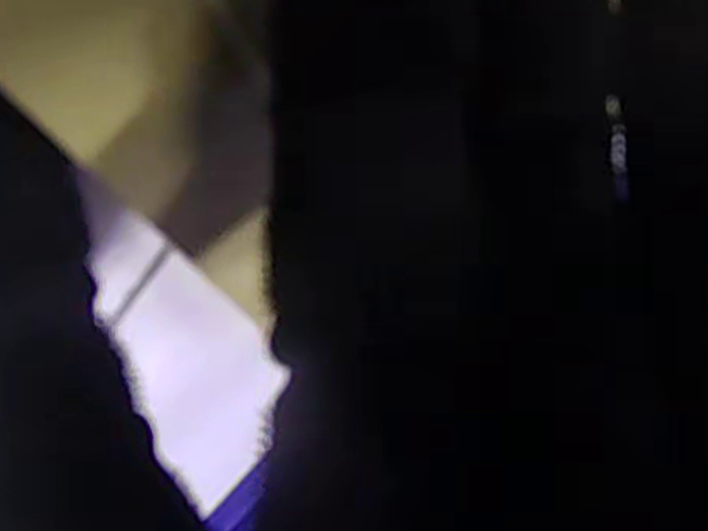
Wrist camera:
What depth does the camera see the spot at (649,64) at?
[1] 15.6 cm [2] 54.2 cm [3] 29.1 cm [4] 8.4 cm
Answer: 4
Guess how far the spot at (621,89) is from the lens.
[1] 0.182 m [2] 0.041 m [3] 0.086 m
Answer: 3
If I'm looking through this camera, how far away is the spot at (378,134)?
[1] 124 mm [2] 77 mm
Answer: 2
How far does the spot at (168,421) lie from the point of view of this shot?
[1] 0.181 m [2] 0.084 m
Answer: 1
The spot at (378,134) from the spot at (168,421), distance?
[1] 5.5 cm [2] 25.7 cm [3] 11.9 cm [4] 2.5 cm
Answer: 3
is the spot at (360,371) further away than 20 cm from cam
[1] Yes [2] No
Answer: 2
